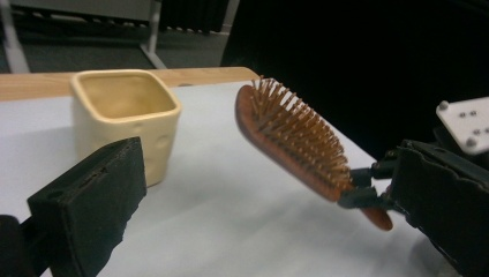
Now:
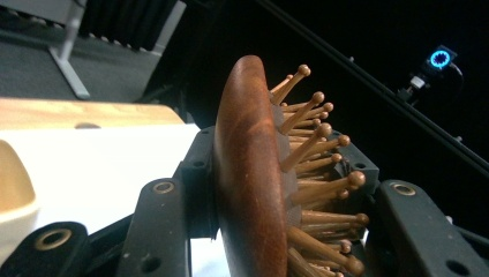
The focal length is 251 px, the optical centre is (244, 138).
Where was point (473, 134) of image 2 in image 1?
out of view
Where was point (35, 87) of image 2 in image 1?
hidden
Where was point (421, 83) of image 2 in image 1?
out of view
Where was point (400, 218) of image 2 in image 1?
on the gripper
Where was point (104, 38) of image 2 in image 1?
[179, 28]
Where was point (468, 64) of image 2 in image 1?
out of view
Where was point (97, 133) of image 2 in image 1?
[195, 88]
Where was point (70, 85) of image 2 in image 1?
hidden
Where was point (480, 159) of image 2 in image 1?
out of view
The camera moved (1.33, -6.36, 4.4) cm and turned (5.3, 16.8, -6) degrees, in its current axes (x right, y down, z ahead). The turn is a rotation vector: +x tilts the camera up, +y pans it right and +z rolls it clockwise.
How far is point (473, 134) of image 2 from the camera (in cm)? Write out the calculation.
Match in image 1: out of view, so can't triangulate
Depth by eye: about 87.0 cm
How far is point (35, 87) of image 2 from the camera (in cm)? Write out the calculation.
Match in image 1: hidden, so can't triangulate
Depth by eye: about 124.2 cm
